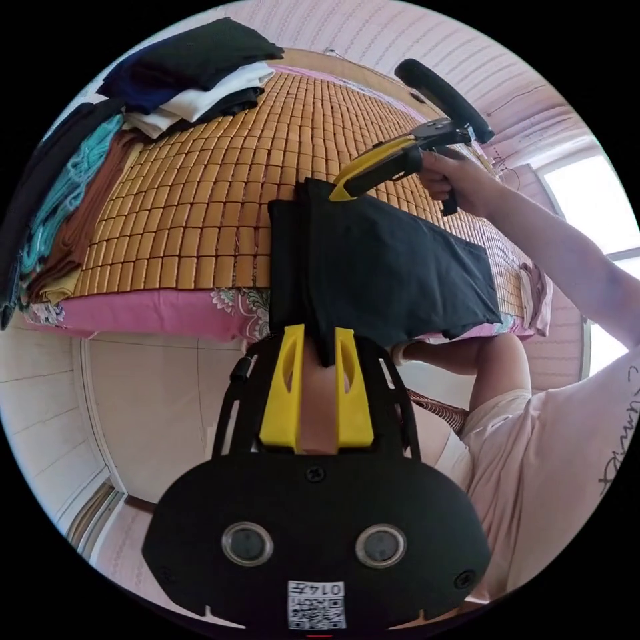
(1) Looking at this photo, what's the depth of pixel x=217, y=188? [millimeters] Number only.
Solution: 220
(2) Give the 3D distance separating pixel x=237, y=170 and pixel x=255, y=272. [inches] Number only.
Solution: 7.7
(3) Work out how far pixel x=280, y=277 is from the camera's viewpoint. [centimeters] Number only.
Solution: 23.8
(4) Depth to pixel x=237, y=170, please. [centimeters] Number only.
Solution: 23.1
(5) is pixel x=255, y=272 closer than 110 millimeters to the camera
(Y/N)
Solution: N
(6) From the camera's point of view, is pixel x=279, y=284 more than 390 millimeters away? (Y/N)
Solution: N
